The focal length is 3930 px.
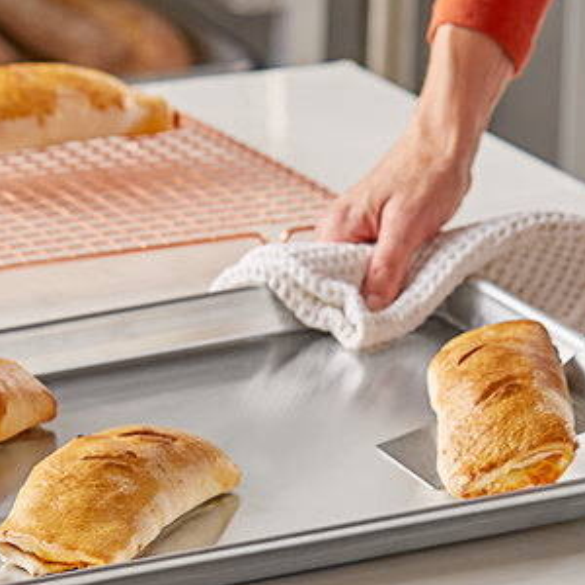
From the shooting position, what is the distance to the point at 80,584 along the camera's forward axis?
61.0 inches

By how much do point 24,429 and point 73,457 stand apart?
171mm

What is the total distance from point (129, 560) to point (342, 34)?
150 inches

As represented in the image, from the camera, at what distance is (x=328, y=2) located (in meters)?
5.35

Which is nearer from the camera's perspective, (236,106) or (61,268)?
(61,268)

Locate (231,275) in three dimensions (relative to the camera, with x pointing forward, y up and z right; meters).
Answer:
(2.14, 0.01, -0.03)

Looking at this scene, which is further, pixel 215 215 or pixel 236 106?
pixel 236 106

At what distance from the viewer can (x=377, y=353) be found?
206 cm

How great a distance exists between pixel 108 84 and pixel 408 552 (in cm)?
93

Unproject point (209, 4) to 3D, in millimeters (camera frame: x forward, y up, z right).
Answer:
(5132, 376, -108)

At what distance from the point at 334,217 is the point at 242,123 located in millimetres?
539

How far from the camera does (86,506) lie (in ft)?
5.30

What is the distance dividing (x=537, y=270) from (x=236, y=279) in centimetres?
17

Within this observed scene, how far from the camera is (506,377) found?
5.94 ft

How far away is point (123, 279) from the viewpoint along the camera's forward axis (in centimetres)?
231

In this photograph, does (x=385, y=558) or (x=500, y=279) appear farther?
(x=500, y=279)

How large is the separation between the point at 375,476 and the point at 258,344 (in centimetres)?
30

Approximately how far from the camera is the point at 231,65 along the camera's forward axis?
478 centimetres

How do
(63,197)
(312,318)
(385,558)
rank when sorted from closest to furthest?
(385,558), (312,318), (63,197)

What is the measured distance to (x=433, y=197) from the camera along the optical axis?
88.0 inches

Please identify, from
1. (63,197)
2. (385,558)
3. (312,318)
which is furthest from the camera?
(63,197)

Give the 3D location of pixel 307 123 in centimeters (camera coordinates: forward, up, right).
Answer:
(280, 12, 1)

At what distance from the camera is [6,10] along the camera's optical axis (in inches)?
188
